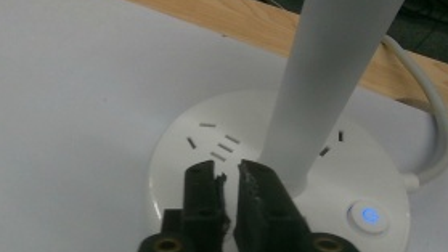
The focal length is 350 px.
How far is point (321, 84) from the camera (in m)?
0.103
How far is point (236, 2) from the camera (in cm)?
32.9
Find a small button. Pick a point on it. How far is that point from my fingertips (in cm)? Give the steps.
Where the fingertips would meet: pixel (219, 193), depth ≈ 11.2 cm
Small button: pixel (368, 217), depth ≈ 14.5 cm
Forward = object depth − fingertip depth = 14.5 − 11.2 = 3.3 cm
Right of the fingertips ≈ 6.5 cm
Down from the fingertips ≈ 1.2 cm
Distance = √(forward² + right² + down²) = √(3.3² + 6.5² + 1.2²) = 7.4 cm
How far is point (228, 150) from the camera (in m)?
0.163
